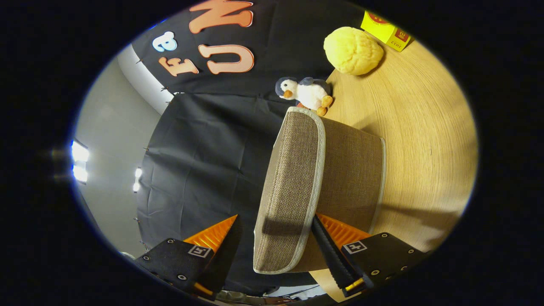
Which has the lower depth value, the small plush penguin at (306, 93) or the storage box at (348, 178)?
the storage box
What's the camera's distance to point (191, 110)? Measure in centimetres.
about 96.5 cm
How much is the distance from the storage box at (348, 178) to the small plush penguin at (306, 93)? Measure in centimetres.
about 38.9 cm
